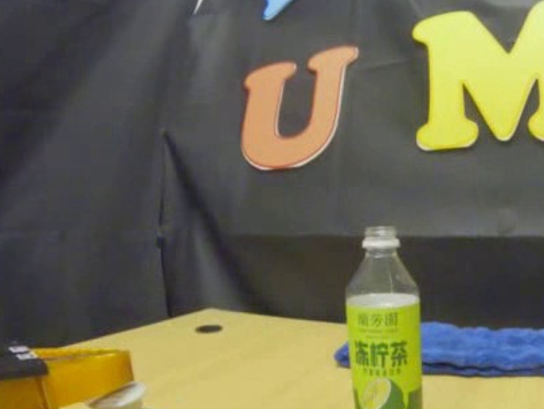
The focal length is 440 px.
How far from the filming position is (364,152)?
2.683ft

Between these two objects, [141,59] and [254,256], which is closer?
[254,256]

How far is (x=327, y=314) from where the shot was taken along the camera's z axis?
2.770ft

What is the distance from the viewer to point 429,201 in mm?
713

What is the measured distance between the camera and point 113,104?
1192 mm

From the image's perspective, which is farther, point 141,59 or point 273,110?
point 141,59

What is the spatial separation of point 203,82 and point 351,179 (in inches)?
24.40

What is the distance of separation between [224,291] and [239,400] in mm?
596

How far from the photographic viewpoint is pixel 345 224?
818 mm

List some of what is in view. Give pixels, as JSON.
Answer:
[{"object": "water bottle", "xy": [386, 349]}]

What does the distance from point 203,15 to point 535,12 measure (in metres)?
1.028

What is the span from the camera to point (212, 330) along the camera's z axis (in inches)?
31.87

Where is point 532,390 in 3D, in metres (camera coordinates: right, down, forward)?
(0.281, 0.242, 0.378)

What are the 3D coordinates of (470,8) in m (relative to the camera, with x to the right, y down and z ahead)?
(0.335, -0.440, 0.688)

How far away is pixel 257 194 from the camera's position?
38.91 inches

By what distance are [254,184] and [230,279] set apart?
0.263 metres

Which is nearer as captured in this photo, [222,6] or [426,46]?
[426,46]

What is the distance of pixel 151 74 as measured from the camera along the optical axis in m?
1.249
